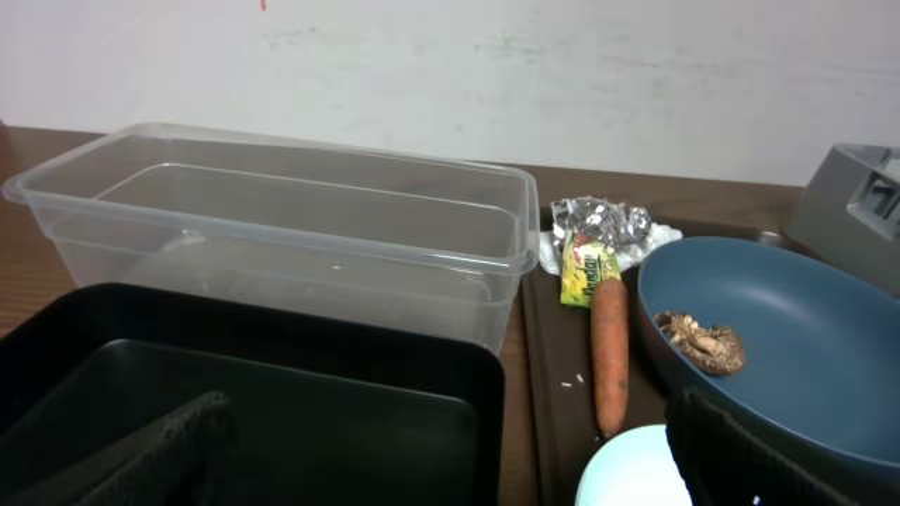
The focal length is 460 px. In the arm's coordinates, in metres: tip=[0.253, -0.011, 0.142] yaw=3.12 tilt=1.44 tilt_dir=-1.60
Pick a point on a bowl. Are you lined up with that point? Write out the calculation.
Bowl: at (633, 478)
Where the gripper would land if lowered straight down: below the image
Gap right in the image: about 0.099 m
Gap up in the image: about 0.060 m
Image right, in the arm's axes = (cos(yaw), sin(yaw)) = (cos(3.12), sin(3.12)) = (-1.000, 0.022)
Image up, in the arm's axes = (-sin(yaw), cos(yaw)) = (-0.022, -1.000)
Move = gap right * image right + gap up * image up = 0.099 * (-1.000, 0.022) + 0.060 * (-0.022, -1.000) = (-0.100, -0.058) m
New position = tip + move = (0.253, -0.011) + (-0.100, -0.058) = (0.153, -0.069) m
Distance to move = sqrt((-0.100)^2 + (-0.058)^2) = 0.116 m
Lined up (within 0.02 m)? 0.116 >= 0.02, so no
